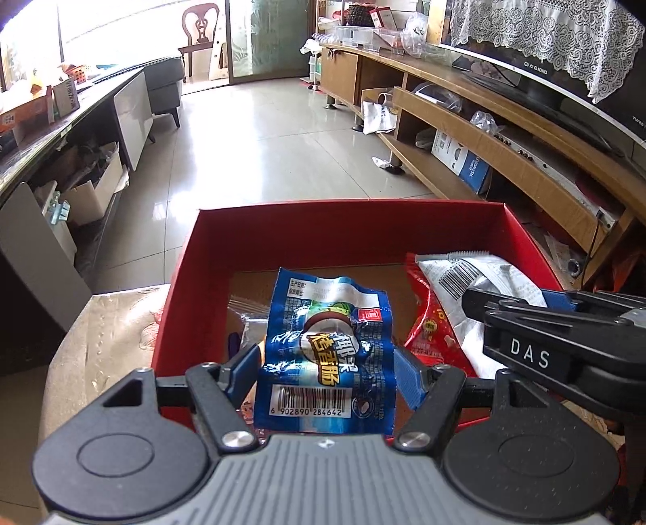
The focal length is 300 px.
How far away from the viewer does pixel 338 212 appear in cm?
23.6

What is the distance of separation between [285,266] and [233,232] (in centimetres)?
5.6

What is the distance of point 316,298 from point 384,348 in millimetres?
44

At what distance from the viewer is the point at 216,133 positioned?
120.6cm

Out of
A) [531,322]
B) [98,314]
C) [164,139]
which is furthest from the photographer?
[164,139]

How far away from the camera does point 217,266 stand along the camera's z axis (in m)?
0.245

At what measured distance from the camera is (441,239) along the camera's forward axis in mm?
260

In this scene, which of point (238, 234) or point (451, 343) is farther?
point (238, 234)

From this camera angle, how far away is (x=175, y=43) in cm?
216.0

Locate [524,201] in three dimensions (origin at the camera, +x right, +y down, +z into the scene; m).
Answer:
(0.525, -0.207, 0.646)

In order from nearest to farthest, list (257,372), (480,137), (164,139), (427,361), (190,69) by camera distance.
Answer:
(257,372) < (427,361) < (480,137) < (164,139) < (190,69)

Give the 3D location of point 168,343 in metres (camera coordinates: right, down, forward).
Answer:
(-0.091, 0.037, 0.153)

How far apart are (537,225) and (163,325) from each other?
0.789 meters

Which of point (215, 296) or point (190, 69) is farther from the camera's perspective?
point (190, 69)

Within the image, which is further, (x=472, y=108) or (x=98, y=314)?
(x=472, y=108)

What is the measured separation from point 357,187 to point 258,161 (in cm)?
38.8

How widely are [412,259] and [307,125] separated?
126.1 centimetres

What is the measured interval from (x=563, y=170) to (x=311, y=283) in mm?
542

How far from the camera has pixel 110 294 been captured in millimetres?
241

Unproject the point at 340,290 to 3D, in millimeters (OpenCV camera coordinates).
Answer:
(8, 6, 160)

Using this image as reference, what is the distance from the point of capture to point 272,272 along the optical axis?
0.869 ft

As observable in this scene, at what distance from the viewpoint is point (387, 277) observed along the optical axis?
0.266m

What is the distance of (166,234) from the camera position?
71.8 centimetres
